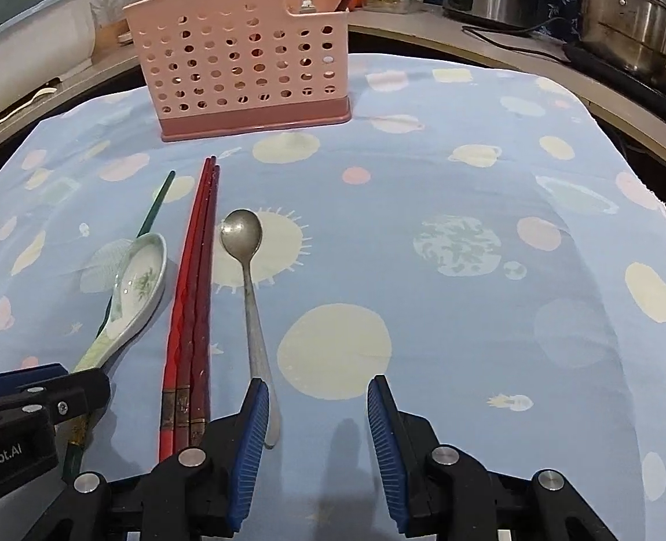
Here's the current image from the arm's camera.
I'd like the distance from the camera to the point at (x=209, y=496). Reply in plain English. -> Seen from the camera, the point at (x=209, y=496) lies at a depth of 6.0 centimetres.
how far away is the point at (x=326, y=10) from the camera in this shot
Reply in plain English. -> The depth of the point at (x=326, y=10) is 26.8 centimetres.
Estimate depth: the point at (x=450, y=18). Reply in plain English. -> The distance from the camera to the point at (x=450, y=18) comes out to 70.3 centimetres.
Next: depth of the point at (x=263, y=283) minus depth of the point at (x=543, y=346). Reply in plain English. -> Along the optical axis, the point at (x=263, y=283) is offset behind the point at (x=543, y=346) by 4.1 centimetres.
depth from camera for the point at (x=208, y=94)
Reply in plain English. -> The z-distance from the camera to the point at (x=208, y=94) is 27.6 centimetres.
